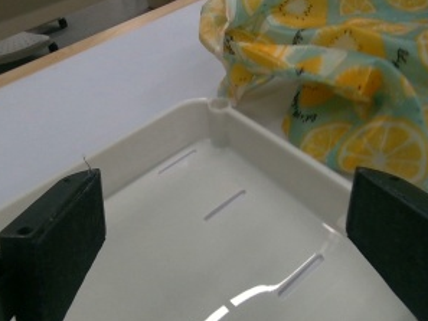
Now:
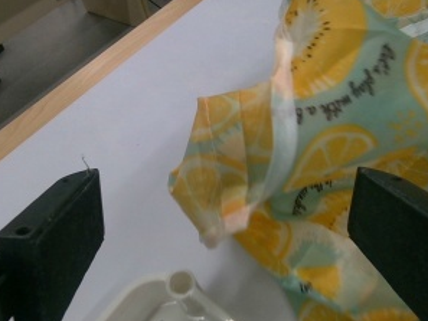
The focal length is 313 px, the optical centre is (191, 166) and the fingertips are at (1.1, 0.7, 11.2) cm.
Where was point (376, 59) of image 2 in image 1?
out of view
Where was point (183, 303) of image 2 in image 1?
[218, 122]
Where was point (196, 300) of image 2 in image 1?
[231, 114]
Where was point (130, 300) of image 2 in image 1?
[177, 116]
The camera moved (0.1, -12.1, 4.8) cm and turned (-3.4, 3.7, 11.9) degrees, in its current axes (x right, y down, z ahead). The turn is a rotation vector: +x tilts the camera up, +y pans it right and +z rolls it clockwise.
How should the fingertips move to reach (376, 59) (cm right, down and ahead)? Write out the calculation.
Same point in image 1: out of view, so can't triangulate
Depth by eye ≈ 13.8 cm
Right of the camera ≈ 8.3 cm
Down from the camera ≈ -4.8 cm
Offset = (right, down, depth) - fingertips = (8.3, -4.8, 13.8) - (1.1, 0.7, 11.2) = (7.2, -5.5, 2.6) cm
If I closed now, would that point be between the fingertips? no
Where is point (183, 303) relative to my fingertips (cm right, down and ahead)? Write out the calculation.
Same point in image 1: (218, 122)
Lens distortion: small
Corrected for the turn = (218, 122) rotated by (3.4, -3.7, -11.9) degrees = (186, 101)
Parallax in y = 101 - 303 = -202 px
Pixels from centre = 101 - 166 = -65 px
Depth = (focal length * move down - pixels from centre * move ahead) / parallax = (313 * (-12.1) - (-65) * 4.8) / (-202) = (-3787.3 - (-312)) / (-202) = -3475.3 / (-202) = 17.2 cm
Right of the camera = (x - centre x) * depth / focal length = (183 - 191) * 17.2 / 313 = -0.4 cm
Down from the camera = (y - centre y) * depth / focal length = (303 - 166) * 17.2 / 313 = 7.5 cm
Offset = (right, down, depth) - fingertips = (-0.4, 7.5, 17.2) - (1.1, 0.7, 11.2) = (-1.5, 6.8, 6.0) cm
If I closed now, would that point be between the fingertips? no
